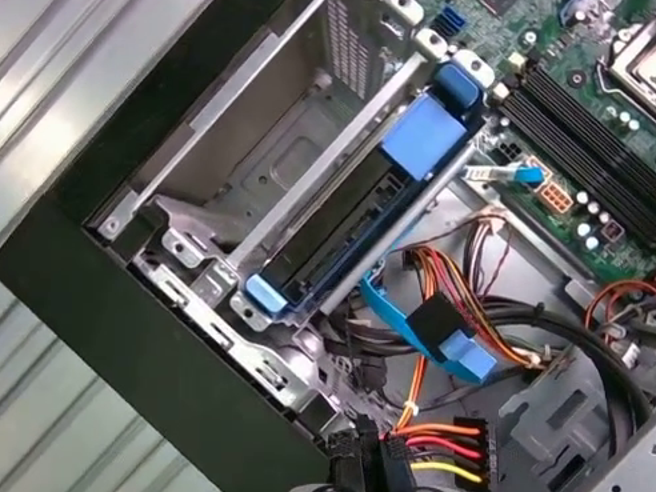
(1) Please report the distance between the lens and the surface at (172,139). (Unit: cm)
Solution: 19 cm
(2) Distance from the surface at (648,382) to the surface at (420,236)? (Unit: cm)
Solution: 15 cm
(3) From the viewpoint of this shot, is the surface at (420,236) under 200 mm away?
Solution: no
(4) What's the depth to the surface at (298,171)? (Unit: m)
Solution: 0.36 m
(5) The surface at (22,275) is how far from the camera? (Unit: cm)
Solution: 19 cm
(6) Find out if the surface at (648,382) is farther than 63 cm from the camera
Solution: no
